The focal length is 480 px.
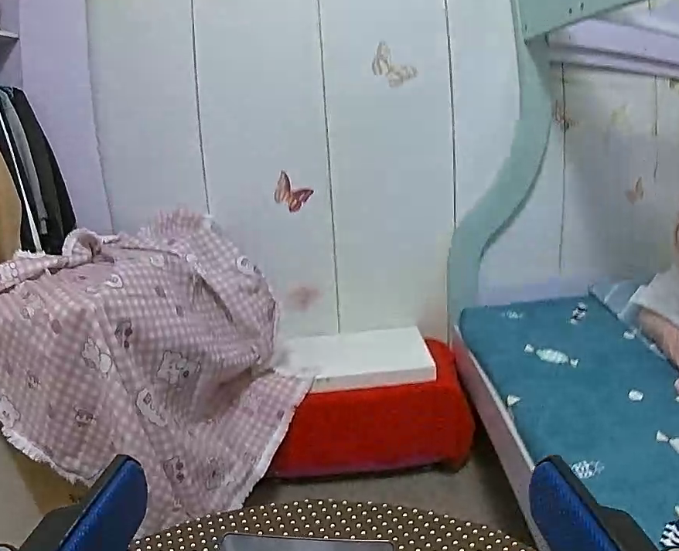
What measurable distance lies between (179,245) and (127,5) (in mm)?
866

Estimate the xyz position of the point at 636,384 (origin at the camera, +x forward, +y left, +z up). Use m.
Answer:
(1.055, -0.783, -0.266)

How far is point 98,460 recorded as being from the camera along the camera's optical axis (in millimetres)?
869

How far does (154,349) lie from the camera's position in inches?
36.40

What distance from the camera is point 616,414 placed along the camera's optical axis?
0.95 meters

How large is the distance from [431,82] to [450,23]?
0.21 meters

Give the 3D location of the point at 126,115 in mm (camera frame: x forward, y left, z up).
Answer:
(1390, 687, 537)

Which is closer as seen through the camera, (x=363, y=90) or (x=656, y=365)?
(x=656, y=365)

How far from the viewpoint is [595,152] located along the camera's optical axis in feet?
4.78

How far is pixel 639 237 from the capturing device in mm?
1544

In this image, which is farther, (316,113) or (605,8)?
(316,113)

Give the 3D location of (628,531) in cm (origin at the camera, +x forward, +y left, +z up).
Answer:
(6.8, -5.5, -4.7)

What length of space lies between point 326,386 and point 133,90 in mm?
1123

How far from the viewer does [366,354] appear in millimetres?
1465

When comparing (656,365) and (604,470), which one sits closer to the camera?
(604,470)

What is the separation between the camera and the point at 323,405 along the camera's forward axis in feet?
4.30

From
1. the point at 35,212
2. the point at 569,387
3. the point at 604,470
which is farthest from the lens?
the point at 35,212

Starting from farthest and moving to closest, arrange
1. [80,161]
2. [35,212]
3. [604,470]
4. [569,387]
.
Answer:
[80,161] → [35,212] → [569,387] → [604,470]

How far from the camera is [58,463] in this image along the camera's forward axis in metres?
0.86

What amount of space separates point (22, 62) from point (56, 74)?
0.15 m

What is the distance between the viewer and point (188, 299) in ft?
3.62

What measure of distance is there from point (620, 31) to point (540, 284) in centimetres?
97.3

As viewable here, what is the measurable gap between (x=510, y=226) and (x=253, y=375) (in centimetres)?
95.5
